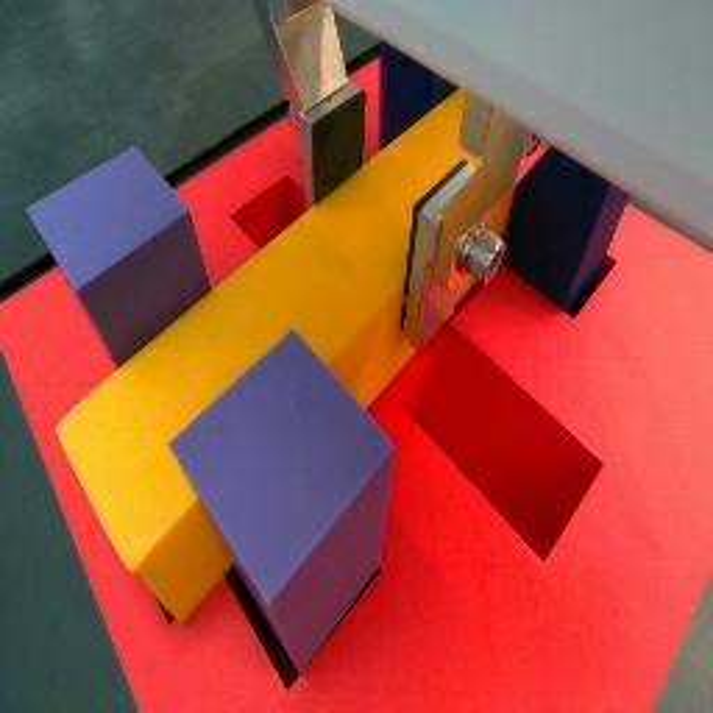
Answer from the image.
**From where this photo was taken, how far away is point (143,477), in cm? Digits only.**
9.7

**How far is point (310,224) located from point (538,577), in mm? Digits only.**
102

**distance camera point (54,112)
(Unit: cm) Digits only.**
27.0

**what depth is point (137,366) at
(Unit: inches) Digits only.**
4.4

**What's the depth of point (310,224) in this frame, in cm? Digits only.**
13.6

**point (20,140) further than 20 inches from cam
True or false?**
false

